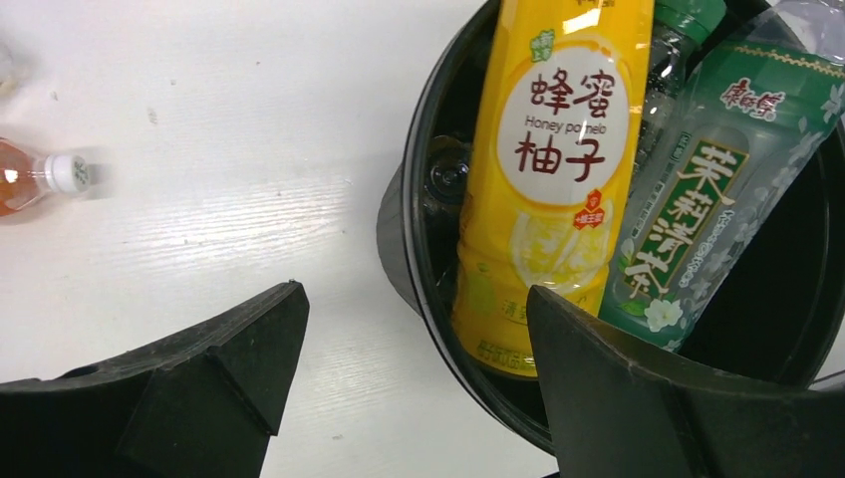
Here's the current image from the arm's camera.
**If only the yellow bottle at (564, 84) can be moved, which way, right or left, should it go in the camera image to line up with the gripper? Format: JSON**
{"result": "left"}

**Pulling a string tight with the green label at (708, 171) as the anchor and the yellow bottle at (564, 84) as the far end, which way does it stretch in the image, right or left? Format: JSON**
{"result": "left"}

